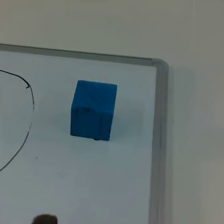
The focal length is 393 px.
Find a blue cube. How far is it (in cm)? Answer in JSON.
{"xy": [93, 109], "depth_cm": 45.6}
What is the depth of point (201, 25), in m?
0.663
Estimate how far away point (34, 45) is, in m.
0.630
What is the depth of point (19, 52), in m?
0.611
